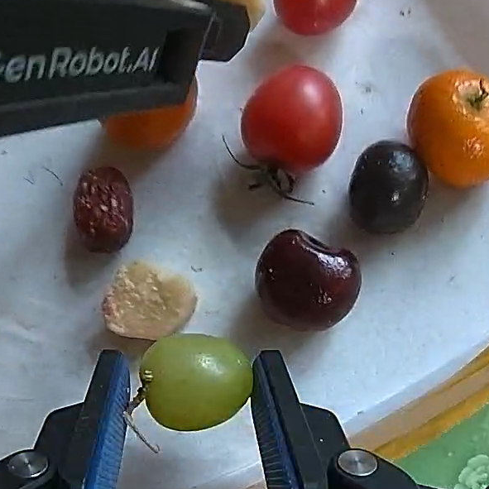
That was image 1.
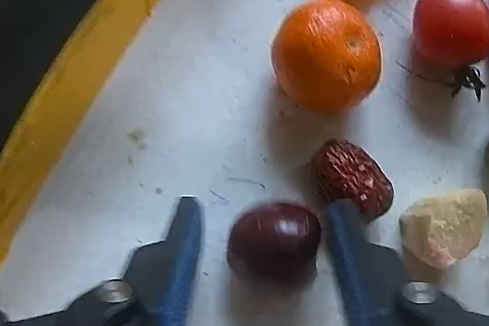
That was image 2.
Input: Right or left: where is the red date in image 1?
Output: Left
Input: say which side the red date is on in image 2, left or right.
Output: Right
